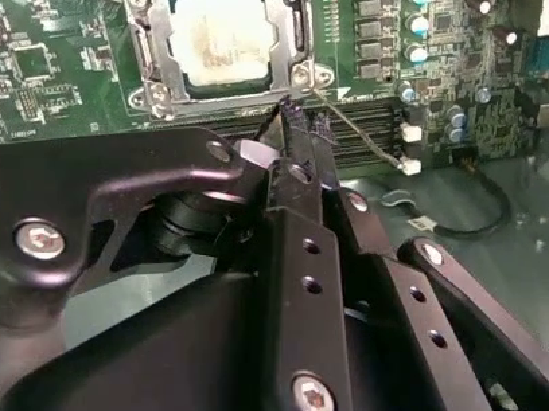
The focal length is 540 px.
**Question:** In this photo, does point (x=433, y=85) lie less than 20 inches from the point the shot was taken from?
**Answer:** Yes

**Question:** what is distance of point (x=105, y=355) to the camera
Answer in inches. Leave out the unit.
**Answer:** 2.5

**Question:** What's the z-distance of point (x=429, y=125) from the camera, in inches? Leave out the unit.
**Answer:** 11.2

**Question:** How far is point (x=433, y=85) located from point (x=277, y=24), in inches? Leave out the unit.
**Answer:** 3.5

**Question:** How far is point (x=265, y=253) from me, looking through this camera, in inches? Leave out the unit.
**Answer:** 3.6

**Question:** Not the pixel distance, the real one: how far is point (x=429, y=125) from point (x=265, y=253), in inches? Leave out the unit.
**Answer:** 8.5

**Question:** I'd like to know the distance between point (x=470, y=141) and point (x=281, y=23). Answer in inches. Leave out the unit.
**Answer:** 4.9

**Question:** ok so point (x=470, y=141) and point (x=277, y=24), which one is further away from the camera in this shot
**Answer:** point (x=470, y=141)

